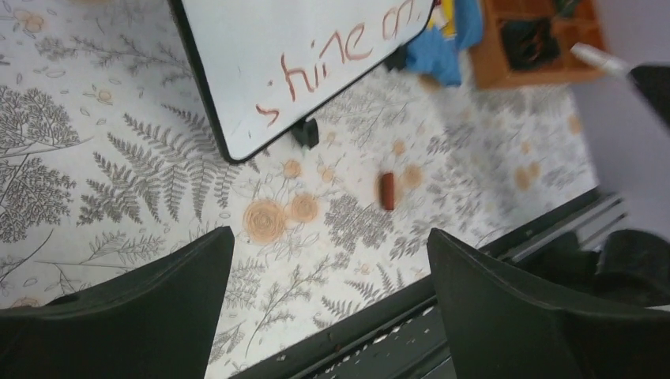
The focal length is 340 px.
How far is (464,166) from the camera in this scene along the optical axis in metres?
0.45

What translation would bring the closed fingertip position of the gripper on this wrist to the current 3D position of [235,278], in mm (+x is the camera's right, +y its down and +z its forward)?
(-84, 53, 137)

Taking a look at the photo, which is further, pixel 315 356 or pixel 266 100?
pixel 315 356

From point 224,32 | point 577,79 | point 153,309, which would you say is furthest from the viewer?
point 577,79

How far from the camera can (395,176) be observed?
390 millimetres

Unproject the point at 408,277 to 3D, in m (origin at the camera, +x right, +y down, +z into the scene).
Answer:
(0.079, 0.094, 0.377)

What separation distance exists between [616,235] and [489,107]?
23.2cm

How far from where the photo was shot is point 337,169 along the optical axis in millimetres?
353

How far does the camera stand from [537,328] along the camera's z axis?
0.229 feet

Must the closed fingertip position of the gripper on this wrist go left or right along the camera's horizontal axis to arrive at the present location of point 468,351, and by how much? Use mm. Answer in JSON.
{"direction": "right", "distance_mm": 43}

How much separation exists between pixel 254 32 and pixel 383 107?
213 mm

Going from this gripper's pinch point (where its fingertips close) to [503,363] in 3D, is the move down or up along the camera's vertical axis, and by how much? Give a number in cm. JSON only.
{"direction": "down", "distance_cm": 2.4}

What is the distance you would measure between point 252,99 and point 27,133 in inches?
6.11

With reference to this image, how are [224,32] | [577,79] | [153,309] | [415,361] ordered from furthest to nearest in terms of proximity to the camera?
[577,79], [415,361], [224,32], [153,309]

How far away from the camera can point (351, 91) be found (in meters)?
0.38

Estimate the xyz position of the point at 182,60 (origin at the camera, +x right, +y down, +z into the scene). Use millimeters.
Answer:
(-133, -115, 292)

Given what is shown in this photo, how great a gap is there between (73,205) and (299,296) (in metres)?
0.19

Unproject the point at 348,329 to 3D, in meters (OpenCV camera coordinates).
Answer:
(0.011, 0.133, 0.329)

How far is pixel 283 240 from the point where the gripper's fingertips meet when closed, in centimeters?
17.1

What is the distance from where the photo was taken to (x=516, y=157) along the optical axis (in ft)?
1.69

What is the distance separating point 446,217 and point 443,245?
308 millimetres

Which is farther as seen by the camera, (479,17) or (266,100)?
(479,17)

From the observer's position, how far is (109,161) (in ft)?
0.83

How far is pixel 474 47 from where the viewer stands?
482mm

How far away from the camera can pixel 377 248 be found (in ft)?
1.19

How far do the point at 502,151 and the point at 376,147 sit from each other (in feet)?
0.76

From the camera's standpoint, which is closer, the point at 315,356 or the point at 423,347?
the point at 315,356
